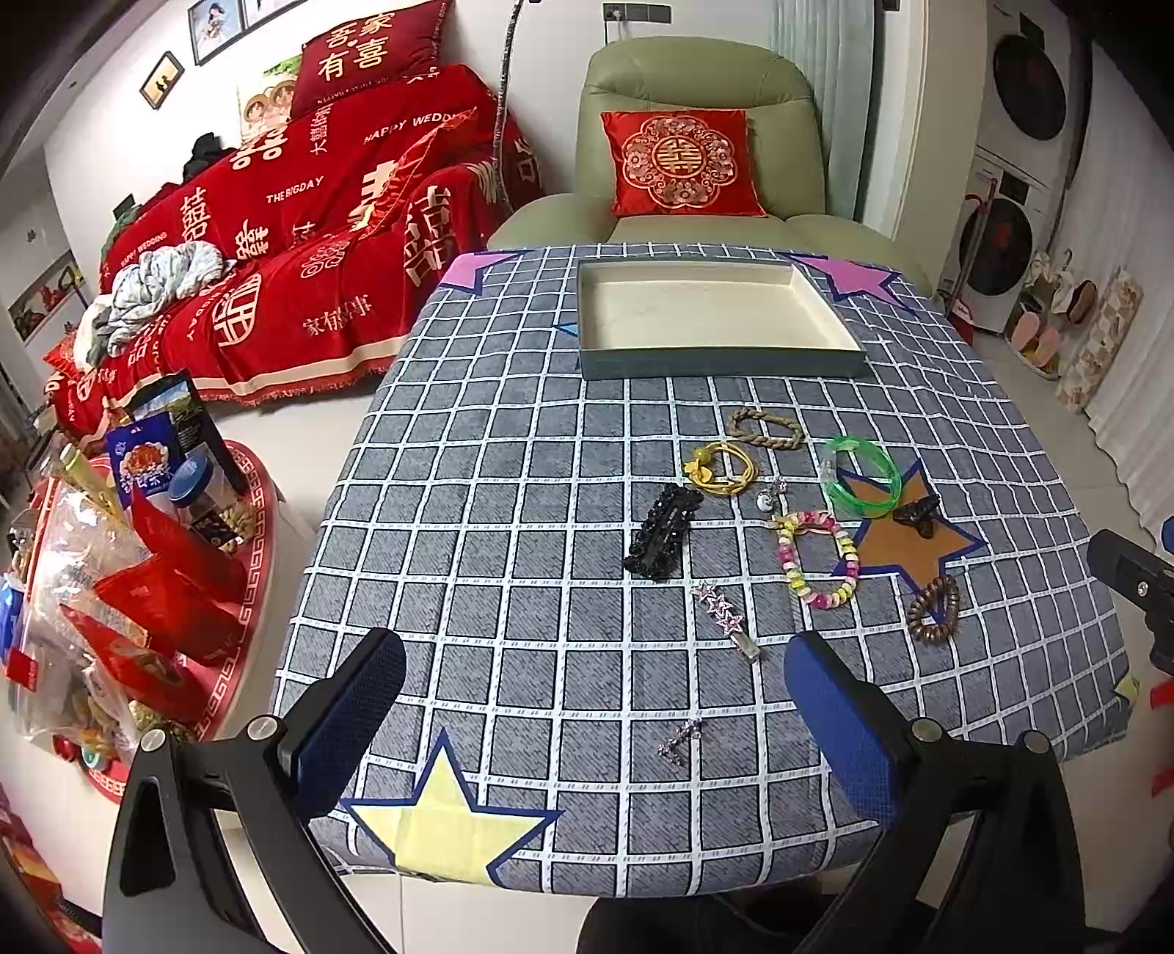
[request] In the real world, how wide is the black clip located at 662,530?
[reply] 3.1 cm
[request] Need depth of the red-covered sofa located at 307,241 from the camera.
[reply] Somewhere near 118.9 cm.
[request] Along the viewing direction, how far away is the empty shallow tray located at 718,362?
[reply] The camera is 40.2 cm from the empty shallow tray located at 718,362.
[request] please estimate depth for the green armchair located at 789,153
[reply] About 97.6 cm from the camera.
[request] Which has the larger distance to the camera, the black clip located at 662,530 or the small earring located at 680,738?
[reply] The black clip is further.
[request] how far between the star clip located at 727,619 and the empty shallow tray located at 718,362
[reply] 24.8 cm
